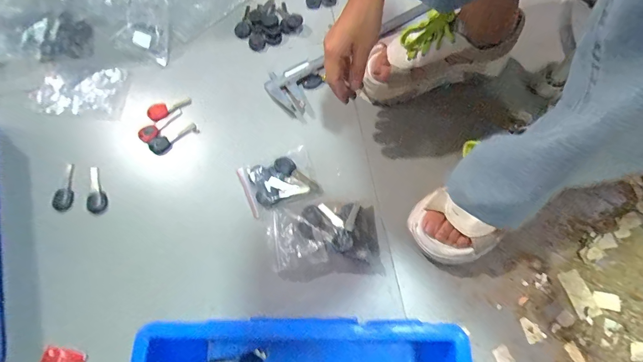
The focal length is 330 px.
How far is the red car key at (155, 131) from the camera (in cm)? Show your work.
Endpoints: (142, 142), (180, 112)
Physical size: about 7.6 cm
Size in pixels = sqrt((180 - 142)^2 + (142 - 112)^2) = 48 px
Distance from the camera = focal length * physical size / size in pixels = 330 * 7.6 / 48 = 52.2 cm
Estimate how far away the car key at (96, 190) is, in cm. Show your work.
Endpoints: (97, 167), (97, 215)
Physical size: about 7.2 cm
Size in pixels = 215 - 167 = 48 px
Distance from the camera = focal length * physical size / size in pixels = 330 * 7.2 / 48 = 49.5 cm
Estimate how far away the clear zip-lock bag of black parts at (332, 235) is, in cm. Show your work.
Endpoints: (266, 235), (377, 236)
Physical size: about 15.1 cm
Size in pixels = sqrt((377 - 266)^2 + (236 - 235)^2) = 111 px
Distance from the camera = focal length * physical size / size in pixels = 330 * 15.1 / 111 = 44.9 cm
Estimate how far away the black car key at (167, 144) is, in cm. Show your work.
Endpoints: (150, 150), (195, 123)
Physical size: about 8.3 cm
Size in pixels = sqrt((195 - 150)^2 + (150 - 123)^2) = 52 px
Distance from the camera = focal length * physical size / size in pixels = 330 * 8.3 / 52 = 52.7 cm
